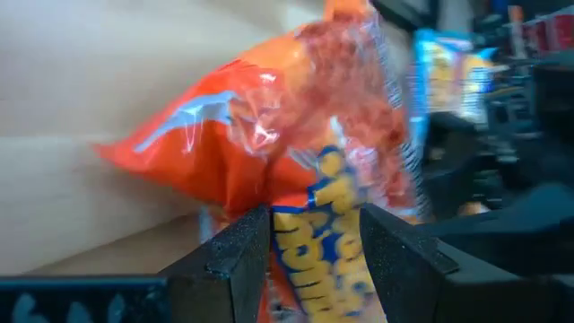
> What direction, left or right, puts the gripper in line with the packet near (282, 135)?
Left
